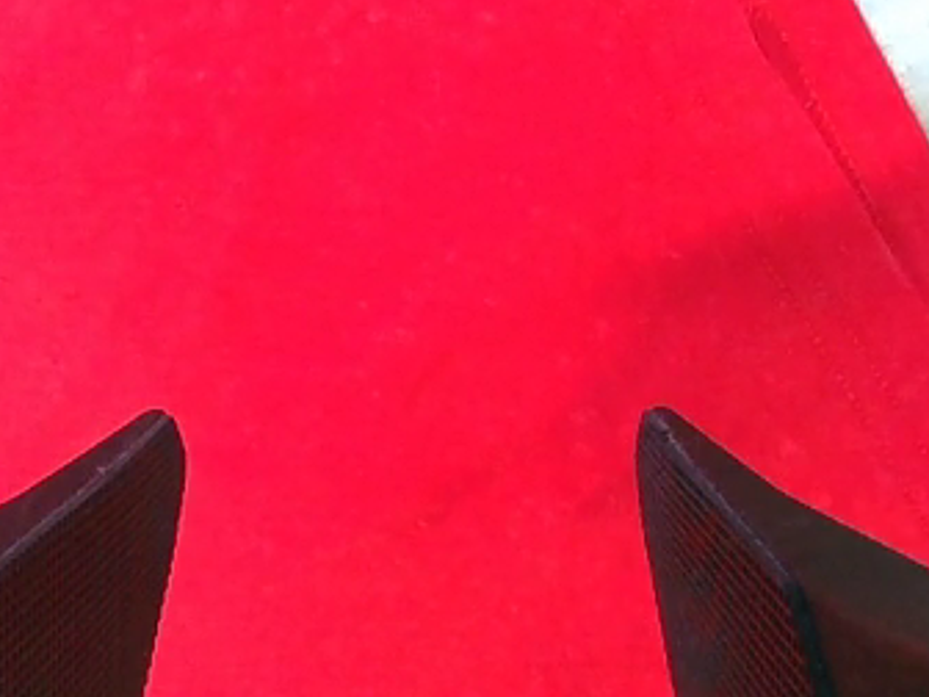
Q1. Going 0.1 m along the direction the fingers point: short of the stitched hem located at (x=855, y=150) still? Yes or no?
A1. No

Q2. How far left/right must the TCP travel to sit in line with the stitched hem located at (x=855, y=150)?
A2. 0.082 m right

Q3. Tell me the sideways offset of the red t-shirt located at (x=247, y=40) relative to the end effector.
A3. 0.038 m left

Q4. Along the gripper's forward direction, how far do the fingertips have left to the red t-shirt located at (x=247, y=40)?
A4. Around 0.118 m

